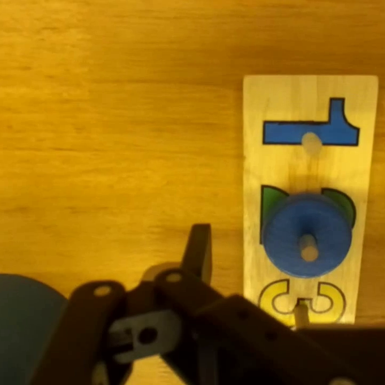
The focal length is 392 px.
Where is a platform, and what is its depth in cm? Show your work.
Position in the image: (274, 166)
Endpoints: (242, 200), (367, 200)
Span in the image = 367 - 242 = 125 px
True span ≈ 5.7 cm
Distance = focal length × true span / span in the image = 392 × 5.7 / 125 = 17.9 cm
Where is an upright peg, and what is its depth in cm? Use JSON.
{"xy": [308, 248], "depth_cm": 16.7}
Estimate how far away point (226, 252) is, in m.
0.192
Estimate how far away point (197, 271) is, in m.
0.122
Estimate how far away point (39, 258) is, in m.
0.198
